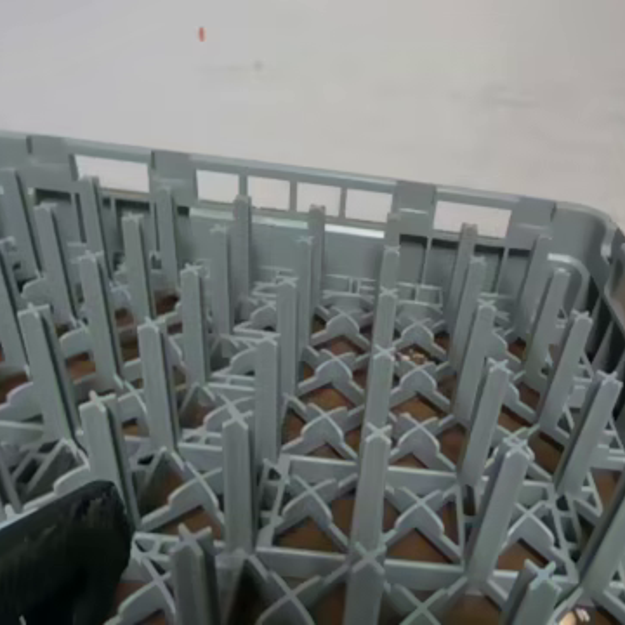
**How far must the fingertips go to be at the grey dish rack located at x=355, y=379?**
Looks like 11.0 inches.

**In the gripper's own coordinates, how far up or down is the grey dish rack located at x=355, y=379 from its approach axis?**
Move 5.2 inches down.

